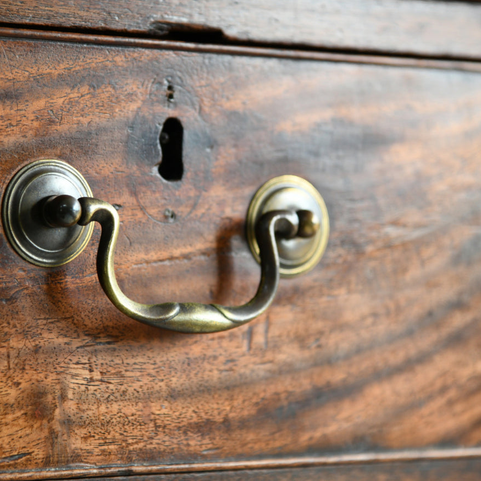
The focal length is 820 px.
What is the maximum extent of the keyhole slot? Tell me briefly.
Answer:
It measures roughly 23 millimeters.
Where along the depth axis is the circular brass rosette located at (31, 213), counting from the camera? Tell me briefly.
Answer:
Estimated at 271 millimeters.
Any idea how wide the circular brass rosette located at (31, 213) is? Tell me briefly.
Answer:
Looks like 35 millimeters.
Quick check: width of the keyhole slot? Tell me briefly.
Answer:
Best guess: 8 millimeters.
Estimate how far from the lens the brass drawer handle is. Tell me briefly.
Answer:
Close to 262 millimeters.
